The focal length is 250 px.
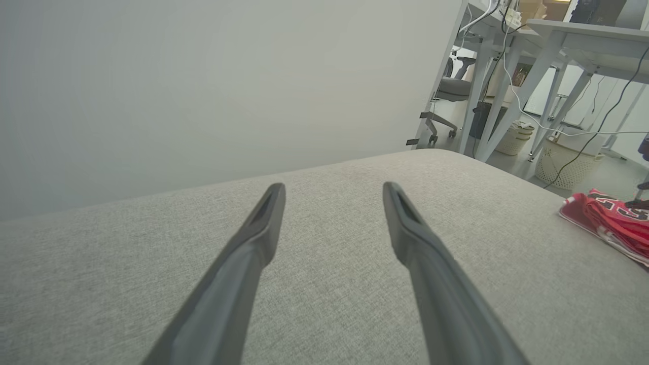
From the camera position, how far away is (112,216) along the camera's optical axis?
0.212 meters

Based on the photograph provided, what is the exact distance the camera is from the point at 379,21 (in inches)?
21.41

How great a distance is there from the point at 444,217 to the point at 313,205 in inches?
6.07

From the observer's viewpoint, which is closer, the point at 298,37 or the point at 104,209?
the point at 104,209

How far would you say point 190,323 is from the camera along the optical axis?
0.054 metres

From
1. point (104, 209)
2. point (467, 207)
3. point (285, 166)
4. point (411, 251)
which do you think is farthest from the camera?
point (285, 166)

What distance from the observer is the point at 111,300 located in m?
0.142

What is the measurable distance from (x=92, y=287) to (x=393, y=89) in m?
0.689

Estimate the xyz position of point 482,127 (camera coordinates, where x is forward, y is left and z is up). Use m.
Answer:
(1.190, -0.774, 0.226)

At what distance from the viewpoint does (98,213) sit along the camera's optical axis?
0.217 meters

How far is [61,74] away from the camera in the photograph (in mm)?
317

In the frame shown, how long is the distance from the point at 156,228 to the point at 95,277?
0.185 feet

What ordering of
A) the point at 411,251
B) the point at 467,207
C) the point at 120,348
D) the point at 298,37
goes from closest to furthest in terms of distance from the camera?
1. the point at 411,251
2. the point at 120,348
3. the point at 467,207
4. the point at 298,37

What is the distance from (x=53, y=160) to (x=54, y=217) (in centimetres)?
23.5

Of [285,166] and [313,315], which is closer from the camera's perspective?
[313,315]

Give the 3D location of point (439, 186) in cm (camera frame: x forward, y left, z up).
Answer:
(36.4, -17.1, -1.9)

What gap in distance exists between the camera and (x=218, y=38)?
1.304 feet

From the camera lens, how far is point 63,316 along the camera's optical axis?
0.129m

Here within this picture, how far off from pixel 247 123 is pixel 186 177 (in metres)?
0.159

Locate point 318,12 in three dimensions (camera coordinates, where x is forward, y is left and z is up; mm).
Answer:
(463, 11, 305)

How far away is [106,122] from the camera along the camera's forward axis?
37.1 centimetres

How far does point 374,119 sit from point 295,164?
26.0cm

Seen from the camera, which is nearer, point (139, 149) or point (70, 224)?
point (70, 224)
